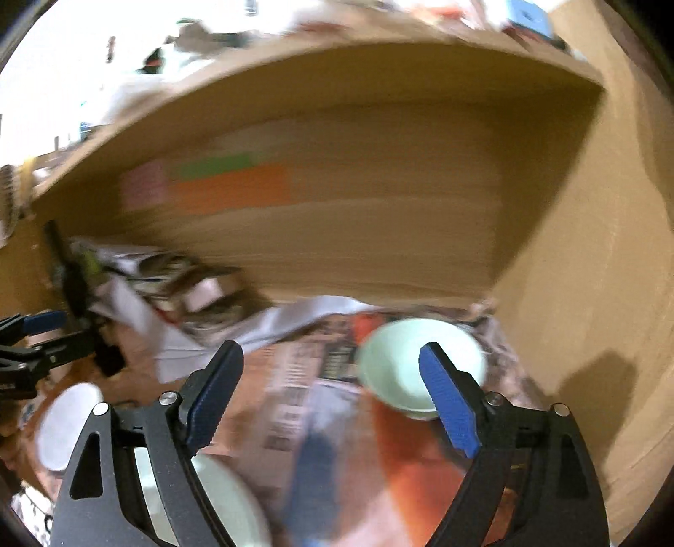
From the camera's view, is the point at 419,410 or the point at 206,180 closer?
the point at 419,410

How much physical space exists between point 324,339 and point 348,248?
14.2 cm

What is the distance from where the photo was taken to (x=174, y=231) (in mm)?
424

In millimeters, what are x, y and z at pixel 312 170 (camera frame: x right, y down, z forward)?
(-25, -153, 346)

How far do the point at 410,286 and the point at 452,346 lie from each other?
0.425 feet

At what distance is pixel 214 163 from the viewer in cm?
35.8

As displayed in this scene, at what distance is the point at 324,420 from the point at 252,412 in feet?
0.283

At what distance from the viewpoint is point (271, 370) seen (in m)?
0.334

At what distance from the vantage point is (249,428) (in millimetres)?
246

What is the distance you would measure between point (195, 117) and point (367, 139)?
0.723 ft

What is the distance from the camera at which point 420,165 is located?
1.039ft

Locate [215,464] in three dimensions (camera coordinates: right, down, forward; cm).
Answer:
(-10.8, 17.5, 18.2)

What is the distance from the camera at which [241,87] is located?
0.529 ft

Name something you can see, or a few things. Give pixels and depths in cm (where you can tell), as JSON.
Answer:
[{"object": "green plate", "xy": [228, 501]}, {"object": "white plate", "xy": [65, 429]}, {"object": "green bowl", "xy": [405, 375], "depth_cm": 30.1}]

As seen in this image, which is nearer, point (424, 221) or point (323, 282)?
point (424, 221)

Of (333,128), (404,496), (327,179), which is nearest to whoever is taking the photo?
(404,496)

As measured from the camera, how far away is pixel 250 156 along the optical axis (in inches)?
13.65

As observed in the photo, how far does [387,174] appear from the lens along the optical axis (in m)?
0.332
